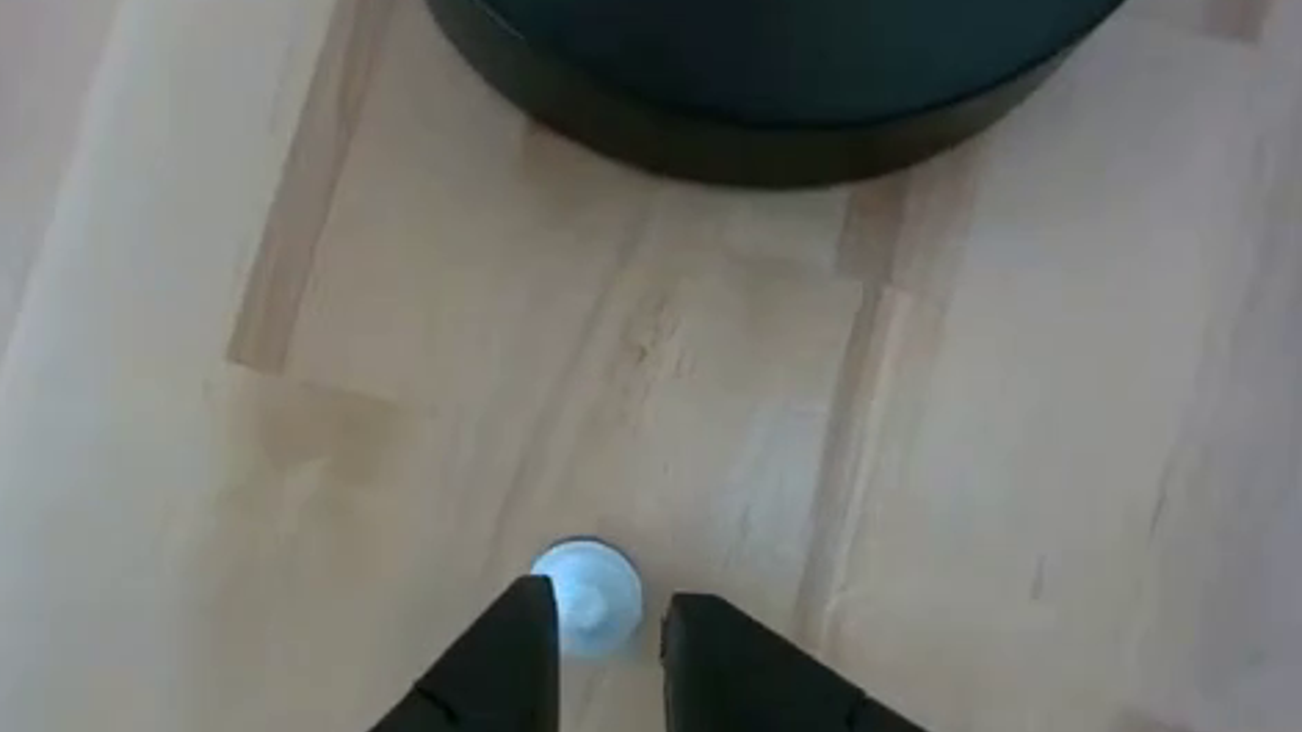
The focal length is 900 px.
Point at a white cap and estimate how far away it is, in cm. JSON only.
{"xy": [590, 573], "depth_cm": 16.0}
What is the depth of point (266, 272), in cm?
17.3
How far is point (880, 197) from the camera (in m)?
0.169
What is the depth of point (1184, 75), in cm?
16.7
